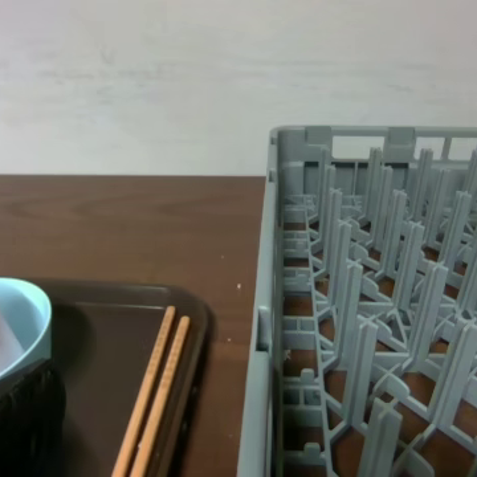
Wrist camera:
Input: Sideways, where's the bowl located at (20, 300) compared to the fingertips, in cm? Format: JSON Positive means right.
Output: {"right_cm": -18.0}
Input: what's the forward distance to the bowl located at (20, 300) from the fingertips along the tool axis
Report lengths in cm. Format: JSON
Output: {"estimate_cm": 19.5}
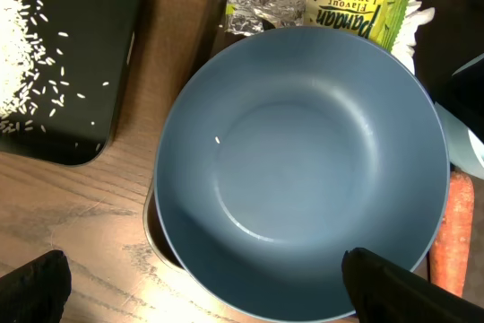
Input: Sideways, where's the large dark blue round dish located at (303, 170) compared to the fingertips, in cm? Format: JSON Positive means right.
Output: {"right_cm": 8.2}
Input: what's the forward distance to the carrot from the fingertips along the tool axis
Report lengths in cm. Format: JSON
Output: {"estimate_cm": 10.7}
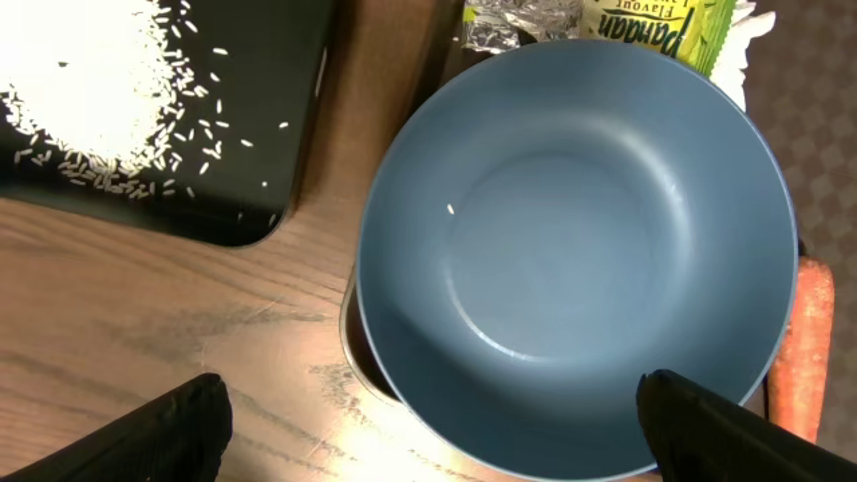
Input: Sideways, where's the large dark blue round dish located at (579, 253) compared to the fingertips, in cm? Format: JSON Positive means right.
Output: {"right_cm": 8.3}
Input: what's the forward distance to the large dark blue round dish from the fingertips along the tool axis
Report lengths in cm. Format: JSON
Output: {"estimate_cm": 14.4}
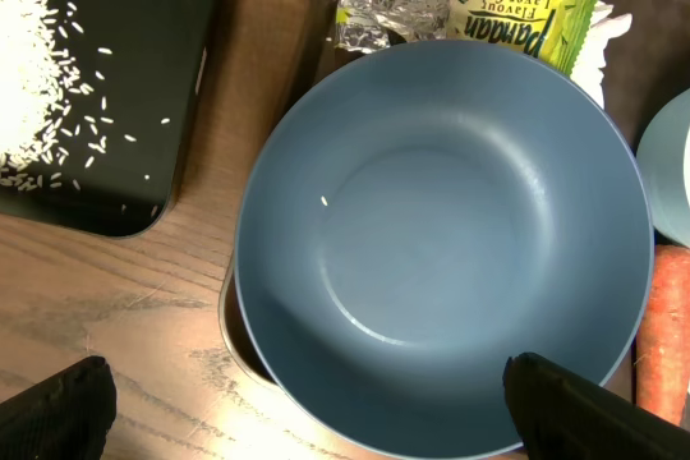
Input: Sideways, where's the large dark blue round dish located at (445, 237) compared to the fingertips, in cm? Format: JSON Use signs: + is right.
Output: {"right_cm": 8.1}
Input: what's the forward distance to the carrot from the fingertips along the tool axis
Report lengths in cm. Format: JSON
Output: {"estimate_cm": 10.8}
